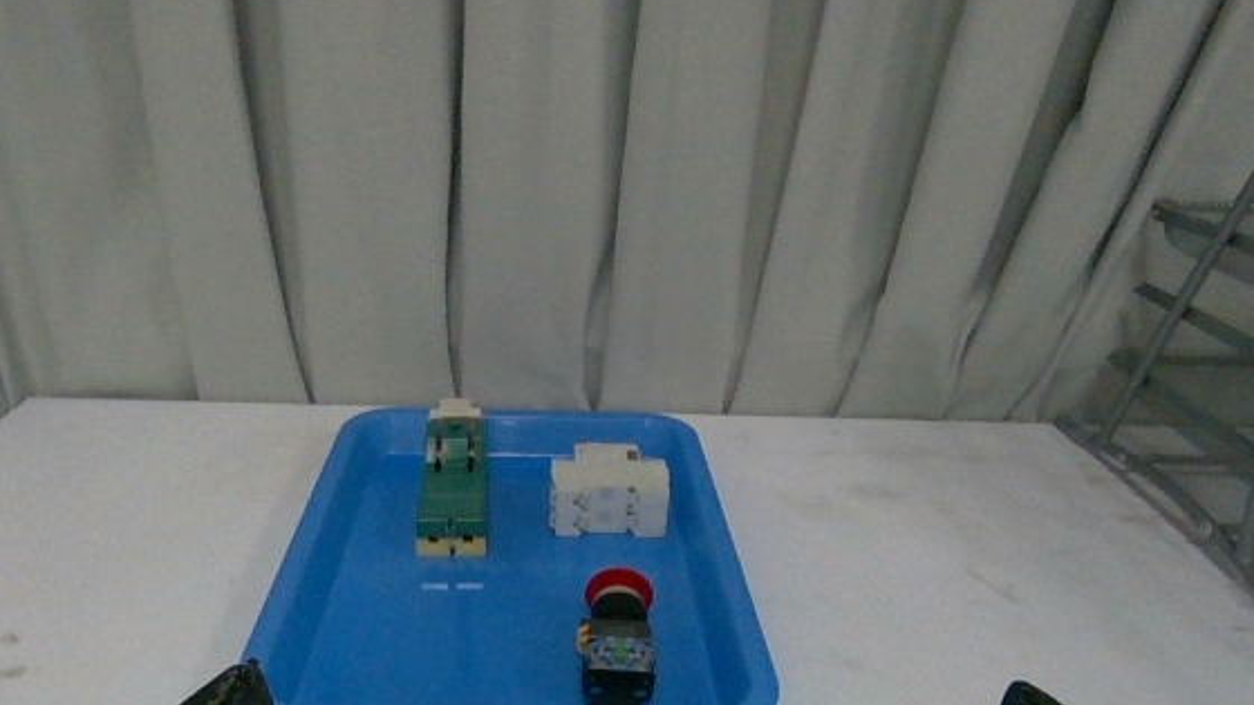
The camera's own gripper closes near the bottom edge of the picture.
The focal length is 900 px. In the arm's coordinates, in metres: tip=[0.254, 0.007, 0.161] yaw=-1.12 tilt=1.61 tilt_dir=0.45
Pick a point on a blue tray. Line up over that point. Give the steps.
Blue tray: at (381, 638)
Where the gripper would land: below the image
Offset right in the image ≈ -0.088 m
Offset up in the image ≈ 0.329 m
Image right, in the arm's axes = (cos(yaw), sin(yaw)) = (cos(-1.12), sin(-1.12)) = (0.436, -0.900)
Image up, in the arm's axes = (-sin(yaw), cos(yaw)) = (0.900, 0.436)
Move = offset right * image right + offset up * image up = -0.088 * (0.436, -0.900) + 0.329 * (0.900, 0.436) = (0.258, 0.223) m
Goal = tip + move = (0.254, 0.007) + (0.258, 0.223) = (0.512, 0.230) m
Length of the move = sqrt(0.258^2 + 0.223^2) = 0.341 m
Lined up already (within 0.02 m)? 0.341 >= 0.02, so no
